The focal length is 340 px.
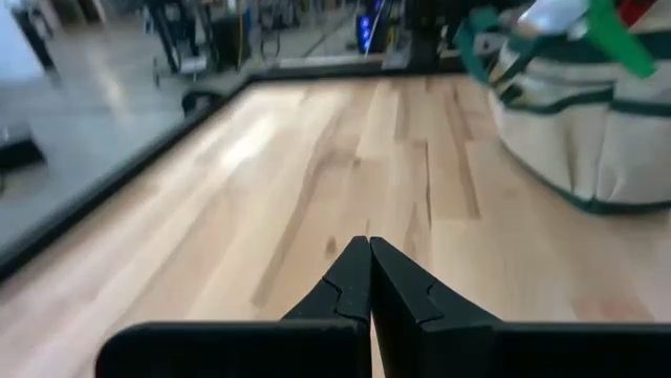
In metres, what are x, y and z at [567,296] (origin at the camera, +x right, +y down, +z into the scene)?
(0.156, 0.071, 0.229)

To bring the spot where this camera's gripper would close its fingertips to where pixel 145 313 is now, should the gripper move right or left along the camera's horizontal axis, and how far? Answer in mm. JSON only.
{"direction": "left", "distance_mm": 157}

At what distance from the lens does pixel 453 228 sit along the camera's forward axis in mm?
297

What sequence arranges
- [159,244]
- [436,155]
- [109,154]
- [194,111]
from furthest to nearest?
[109,154] → [194,111] → [436,155] → [159,244]

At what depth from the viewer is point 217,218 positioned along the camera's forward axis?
1.135 feet

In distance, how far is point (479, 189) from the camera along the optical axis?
339mm

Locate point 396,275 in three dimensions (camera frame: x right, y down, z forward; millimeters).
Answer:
(13, 19, 77)

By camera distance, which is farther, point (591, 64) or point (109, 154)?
point (109, 154)

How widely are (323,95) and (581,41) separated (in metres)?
0.44

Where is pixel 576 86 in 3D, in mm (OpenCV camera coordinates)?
(182, -81, 257)

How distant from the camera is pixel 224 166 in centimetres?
43.8

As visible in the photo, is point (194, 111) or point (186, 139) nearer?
point (186, 139)

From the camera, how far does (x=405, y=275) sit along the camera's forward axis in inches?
3.04

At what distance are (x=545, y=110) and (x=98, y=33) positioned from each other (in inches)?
277.12

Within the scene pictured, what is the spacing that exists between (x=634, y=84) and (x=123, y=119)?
407.4 cm

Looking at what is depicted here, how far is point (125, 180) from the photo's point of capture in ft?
1.37

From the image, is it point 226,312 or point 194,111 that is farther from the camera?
point 194,111

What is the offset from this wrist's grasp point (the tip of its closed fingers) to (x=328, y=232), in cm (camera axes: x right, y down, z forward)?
(-1.9, 1.8, 20.0)

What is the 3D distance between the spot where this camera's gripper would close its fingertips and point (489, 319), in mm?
53

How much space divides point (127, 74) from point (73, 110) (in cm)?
135.5

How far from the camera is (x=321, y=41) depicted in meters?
5.30

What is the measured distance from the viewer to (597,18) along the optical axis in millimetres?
216

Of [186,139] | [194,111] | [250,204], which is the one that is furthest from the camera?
[194,111]

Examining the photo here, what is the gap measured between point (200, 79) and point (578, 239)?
479.6cm

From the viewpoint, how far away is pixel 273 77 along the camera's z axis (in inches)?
28.53

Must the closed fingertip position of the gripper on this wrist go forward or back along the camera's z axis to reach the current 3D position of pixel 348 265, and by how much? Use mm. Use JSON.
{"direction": "back", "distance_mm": 26}

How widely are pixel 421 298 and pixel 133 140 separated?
11.302ft
